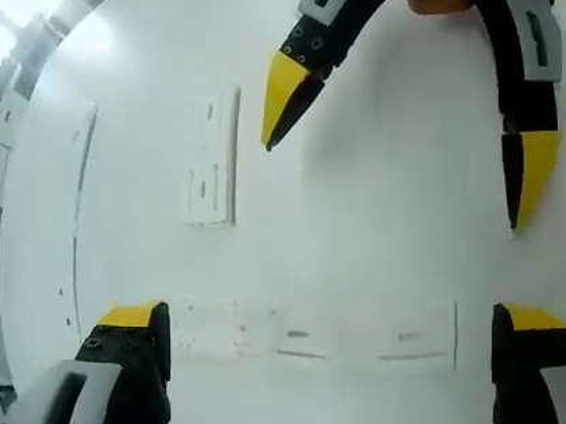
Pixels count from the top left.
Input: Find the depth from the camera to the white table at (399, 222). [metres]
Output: 0.149 m.
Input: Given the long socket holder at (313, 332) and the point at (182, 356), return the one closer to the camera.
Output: The long socket holder at (313, 332).
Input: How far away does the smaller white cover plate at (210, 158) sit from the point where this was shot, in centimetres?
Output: 20.5 cm.
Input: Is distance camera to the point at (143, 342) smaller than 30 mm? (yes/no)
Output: No.
